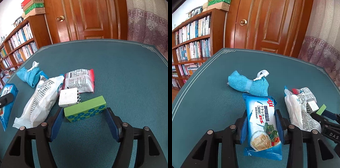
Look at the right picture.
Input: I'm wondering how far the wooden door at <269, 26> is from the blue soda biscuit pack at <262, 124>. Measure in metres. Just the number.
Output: 0.837
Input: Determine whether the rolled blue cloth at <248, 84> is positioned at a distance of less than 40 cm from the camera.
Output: yes
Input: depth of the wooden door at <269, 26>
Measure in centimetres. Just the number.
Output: 63.1
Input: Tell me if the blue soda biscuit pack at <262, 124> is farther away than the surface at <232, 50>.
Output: no
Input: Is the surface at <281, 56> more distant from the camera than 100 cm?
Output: no
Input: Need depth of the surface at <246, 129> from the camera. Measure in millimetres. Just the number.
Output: 89
